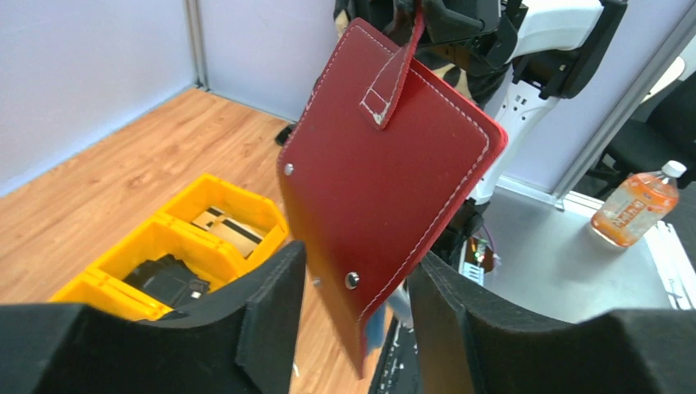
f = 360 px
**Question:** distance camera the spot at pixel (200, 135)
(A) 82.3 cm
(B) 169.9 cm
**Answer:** A

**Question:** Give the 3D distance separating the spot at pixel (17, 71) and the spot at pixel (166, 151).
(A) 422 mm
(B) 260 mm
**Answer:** B

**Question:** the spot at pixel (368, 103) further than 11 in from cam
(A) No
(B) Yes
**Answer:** A

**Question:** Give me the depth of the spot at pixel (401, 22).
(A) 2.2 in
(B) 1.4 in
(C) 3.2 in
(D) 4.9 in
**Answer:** D

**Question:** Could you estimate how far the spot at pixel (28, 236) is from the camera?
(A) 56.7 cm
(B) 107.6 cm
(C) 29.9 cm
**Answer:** A

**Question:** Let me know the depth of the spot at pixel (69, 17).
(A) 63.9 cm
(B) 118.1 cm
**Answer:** A

